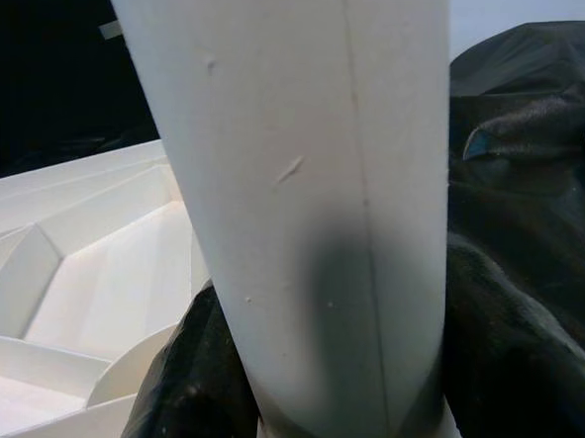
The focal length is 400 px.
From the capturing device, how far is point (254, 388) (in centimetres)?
6.3

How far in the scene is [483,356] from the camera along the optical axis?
0.193 feet

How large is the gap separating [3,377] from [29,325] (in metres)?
0.04

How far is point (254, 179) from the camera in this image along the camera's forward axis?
1.99 inches

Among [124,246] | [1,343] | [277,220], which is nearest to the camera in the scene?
[277,220]

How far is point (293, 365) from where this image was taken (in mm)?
57

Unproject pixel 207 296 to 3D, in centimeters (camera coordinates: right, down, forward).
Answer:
(-1.5, 1.4, 7.1)

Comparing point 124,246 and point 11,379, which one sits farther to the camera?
point 124,246

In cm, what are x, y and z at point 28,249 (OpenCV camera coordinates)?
(-17.5, 2.0, 26.6)

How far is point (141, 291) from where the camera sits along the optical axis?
0.24 m

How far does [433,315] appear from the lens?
0.06m

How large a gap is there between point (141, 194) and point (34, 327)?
0.397 ft

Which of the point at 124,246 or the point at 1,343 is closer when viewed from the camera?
the point at 1,343

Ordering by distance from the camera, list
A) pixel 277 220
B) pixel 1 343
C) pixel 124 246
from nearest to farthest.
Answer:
1. pixel 277 220
2. pixel 1 343
3. pixel 124 246

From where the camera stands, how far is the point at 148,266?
26.3 cm

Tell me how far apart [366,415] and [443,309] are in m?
0.02

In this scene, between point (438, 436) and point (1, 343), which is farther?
point (1, 343)

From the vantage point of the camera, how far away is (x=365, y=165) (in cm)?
5.0

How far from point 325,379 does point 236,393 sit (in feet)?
0.04

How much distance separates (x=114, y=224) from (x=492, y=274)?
0.959ft

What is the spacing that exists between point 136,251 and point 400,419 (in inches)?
9.89

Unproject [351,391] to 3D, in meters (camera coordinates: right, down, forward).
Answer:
(0.009, 0.025, 0.059)

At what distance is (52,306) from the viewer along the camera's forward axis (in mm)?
245
